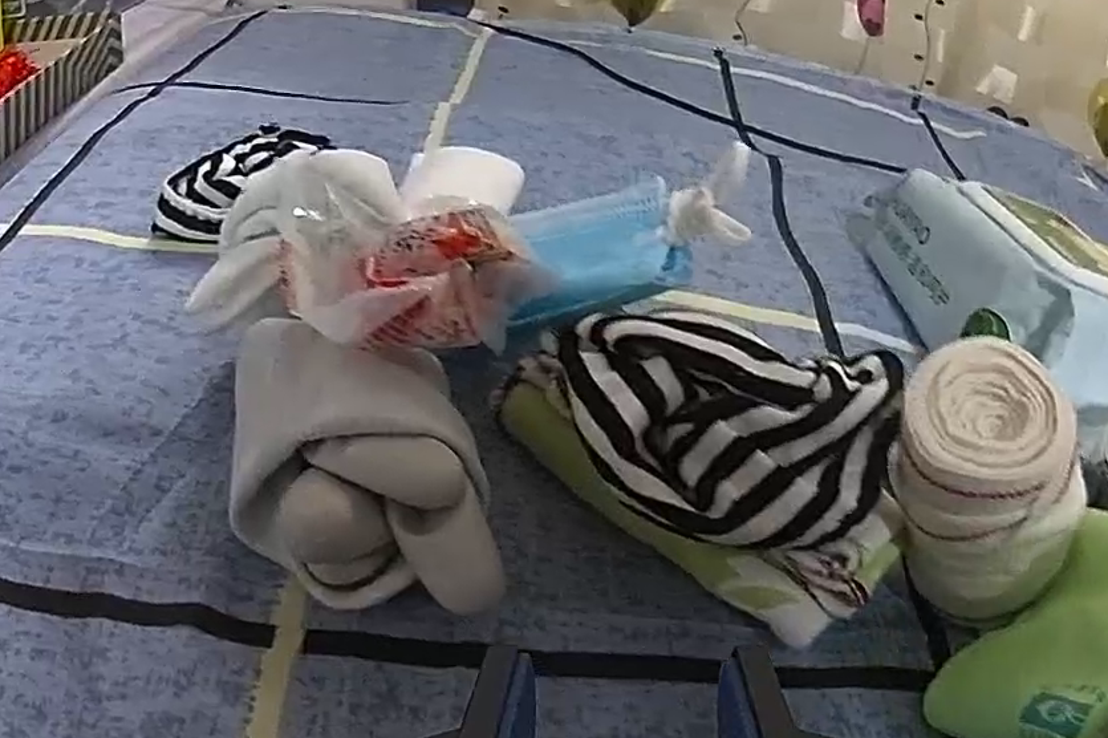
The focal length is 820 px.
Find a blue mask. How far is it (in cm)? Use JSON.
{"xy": [596, 236], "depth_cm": 21.4}
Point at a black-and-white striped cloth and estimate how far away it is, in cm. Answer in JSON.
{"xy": [718, 422], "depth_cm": 17.8}
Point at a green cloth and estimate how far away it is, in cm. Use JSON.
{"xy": [1060, 676], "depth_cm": 15.7}
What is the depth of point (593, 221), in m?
0.216
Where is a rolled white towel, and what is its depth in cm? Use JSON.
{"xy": [990, 465], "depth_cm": 16.6}
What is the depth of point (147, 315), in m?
0.234
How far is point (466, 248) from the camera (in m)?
0.191
